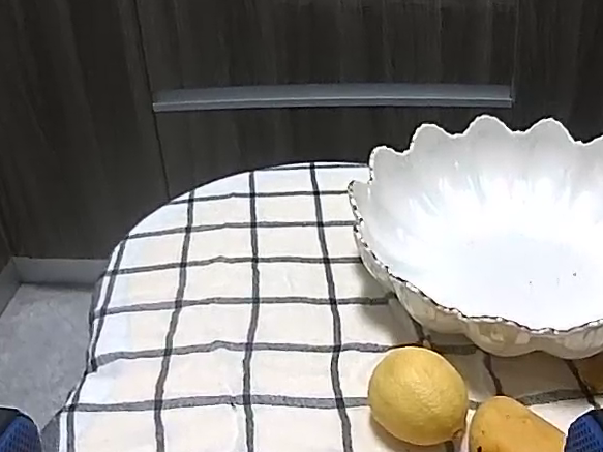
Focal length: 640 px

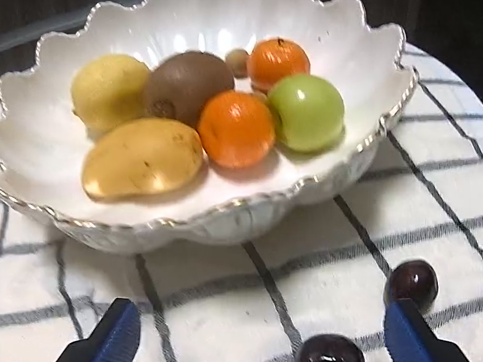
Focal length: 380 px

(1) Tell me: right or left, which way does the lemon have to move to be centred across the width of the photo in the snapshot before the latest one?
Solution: Left.
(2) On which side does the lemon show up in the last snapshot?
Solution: Left.
